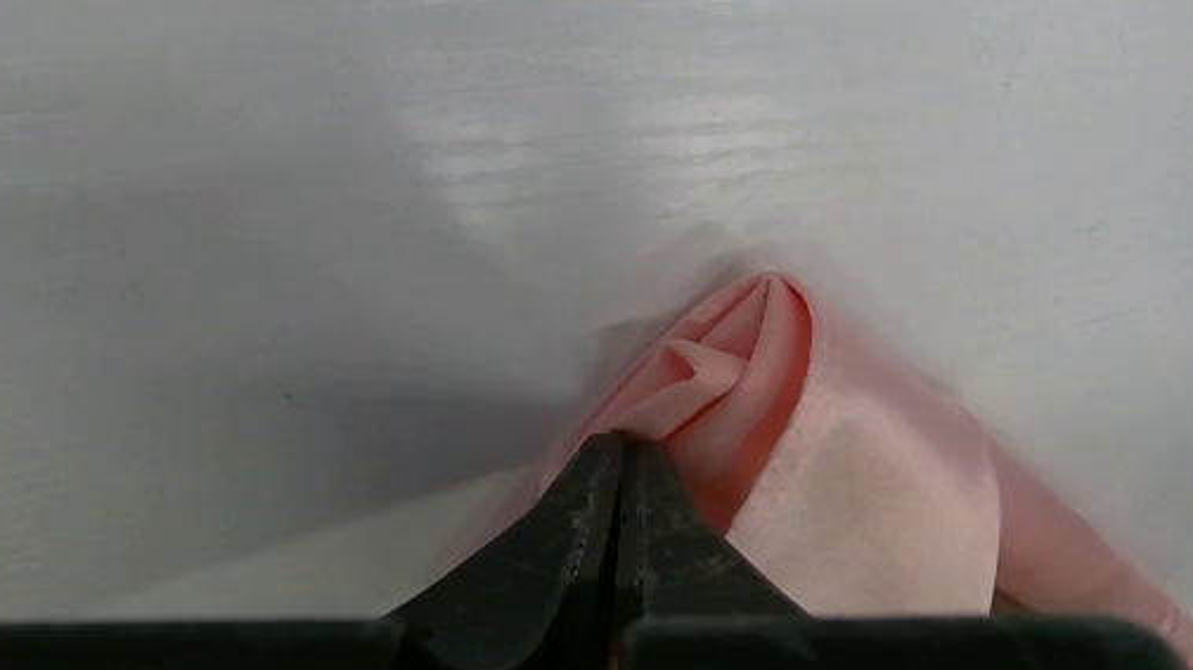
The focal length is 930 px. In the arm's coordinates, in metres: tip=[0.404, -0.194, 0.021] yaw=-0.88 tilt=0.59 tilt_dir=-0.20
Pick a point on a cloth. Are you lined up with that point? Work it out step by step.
Cloth: at (848, 479)
Spot straight below the gripper: (610, 433)
Gap right in the picture ≈ 0.032 m
Gap up in the picture ≈ -0.006 m
Picture right, in the arm's axes = (cos(yaw), sin(yaw)) = (cos(-0.88), sin(-0.88)) = (0.637, -0.771)
Picture up, in the arm's axes = (-sin(yaw), cos(yaw)) = (0.771, 0.637)
Move = gap right × picture right + gap up × picture up = 0.032 × (0.637, -0.771) + (-0.006) × (0.771, 0.637) = (0.016, -0.028) m
Target = tip + move = (0.404, -0.194) + (0.016, -0.028) = (0.420, -0.222) m
Length of the move = √(0.016² + (-0.028)²) = 0.032 m
Lined up (within 0.02 m)? 0.032 ≥ 0.02, so no
